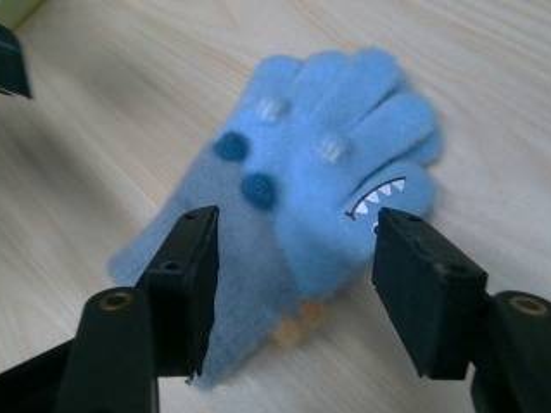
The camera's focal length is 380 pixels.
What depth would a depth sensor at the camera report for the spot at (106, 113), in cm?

roughly 19.1 cm

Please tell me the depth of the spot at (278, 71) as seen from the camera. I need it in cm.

roughly 15.9 cm

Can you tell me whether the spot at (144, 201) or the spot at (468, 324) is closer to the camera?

the spot at (468, 324)

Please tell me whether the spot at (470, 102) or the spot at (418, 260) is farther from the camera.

the spot at (470, 102)

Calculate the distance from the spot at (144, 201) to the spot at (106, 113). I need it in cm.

roughly 5.7 cm

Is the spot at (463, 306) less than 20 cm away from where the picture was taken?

yes

